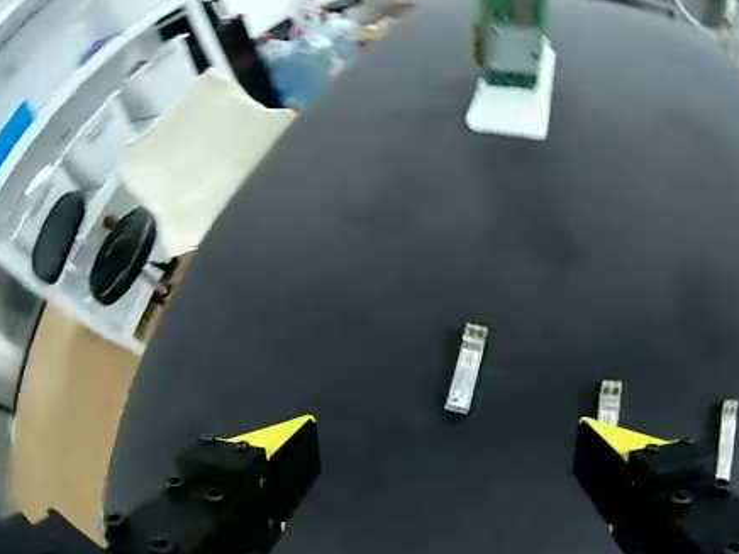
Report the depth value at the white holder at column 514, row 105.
326 mm
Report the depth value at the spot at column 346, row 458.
199 mm
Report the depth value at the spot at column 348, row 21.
1733 mm
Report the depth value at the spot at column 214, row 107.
1067 mm
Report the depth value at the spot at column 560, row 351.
195 mm
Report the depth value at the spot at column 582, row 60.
366 mm
